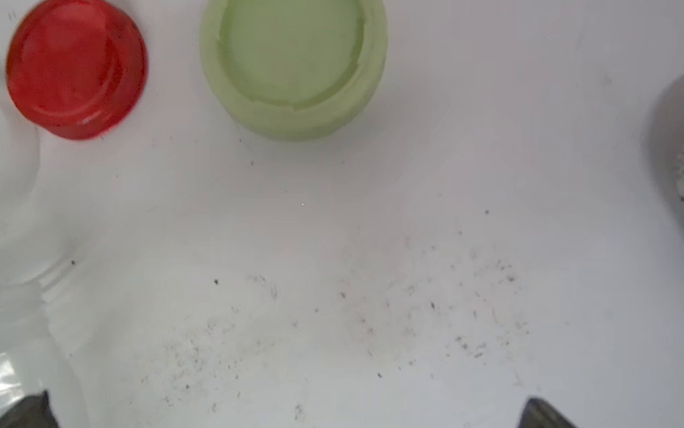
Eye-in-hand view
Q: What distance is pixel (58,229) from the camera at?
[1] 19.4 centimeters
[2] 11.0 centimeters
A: [1]
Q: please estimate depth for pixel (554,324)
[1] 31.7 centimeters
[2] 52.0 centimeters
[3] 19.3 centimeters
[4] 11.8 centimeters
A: [3]
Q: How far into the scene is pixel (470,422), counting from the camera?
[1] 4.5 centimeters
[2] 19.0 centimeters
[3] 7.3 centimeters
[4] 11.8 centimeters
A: [2]
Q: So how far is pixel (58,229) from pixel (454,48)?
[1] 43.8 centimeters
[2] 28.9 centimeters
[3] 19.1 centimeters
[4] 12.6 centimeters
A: [3]
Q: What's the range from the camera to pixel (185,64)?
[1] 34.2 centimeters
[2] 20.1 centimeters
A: [2]
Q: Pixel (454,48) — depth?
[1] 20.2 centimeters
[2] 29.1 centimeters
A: [1]
